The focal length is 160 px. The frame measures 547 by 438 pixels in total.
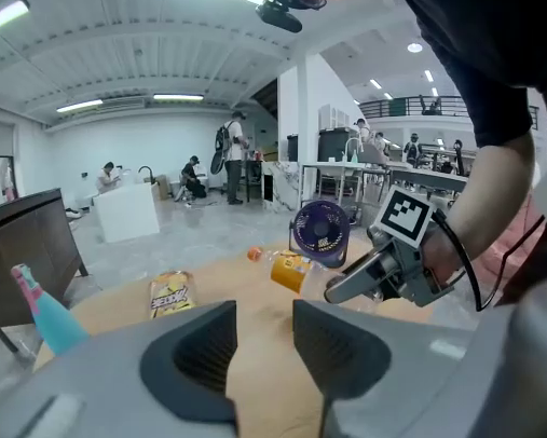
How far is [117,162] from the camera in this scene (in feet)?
10.348

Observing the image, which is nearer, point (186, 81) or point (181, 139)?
point (186, 81)

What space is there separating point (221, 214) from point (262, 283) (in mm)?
2246

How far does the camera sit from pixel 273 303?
33.0 centimetres

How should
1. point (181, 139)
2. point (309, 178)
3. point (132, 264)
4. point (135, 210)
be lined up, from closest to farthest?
point (132, 264) < point (135, 210) < point (309, 178) < point (181, 139)

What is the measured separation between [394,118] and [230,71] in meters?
5.764

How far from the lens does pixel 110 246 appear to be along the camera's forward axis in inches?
51.10

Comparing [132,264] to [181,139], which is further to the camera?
[181,139]

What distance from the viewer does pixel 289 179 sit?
2.473 meters

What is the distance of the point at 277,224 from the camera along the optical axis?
2.060 m

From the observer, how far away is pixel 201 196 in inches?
146.61

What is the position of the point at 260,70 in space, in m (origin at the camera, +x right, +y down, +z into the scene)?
(-0.209, -3.041, 2.644)

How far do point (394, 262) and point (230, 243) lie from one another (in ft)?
4.958

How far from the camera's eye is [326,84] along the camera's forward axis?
2.978 meters

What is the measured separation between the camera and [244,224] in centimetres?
204.5

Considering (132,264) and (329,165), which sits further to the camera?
(329,165)

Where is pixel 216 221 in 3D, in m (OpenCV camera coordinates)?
(-0.778, 0.036, 2.127)

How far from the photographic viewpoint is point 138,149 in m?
3.408

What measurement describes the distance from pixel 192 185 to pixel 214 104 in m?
2.685

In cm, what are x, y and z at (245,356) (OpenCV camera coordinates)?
(-4.2, 22.7, 21.7)

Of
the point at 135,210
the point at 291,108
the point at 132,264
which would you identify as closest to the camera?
the point at 132,264

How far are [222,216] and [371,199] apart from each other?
2.158 meters

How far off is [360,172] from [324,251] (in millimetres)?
1885
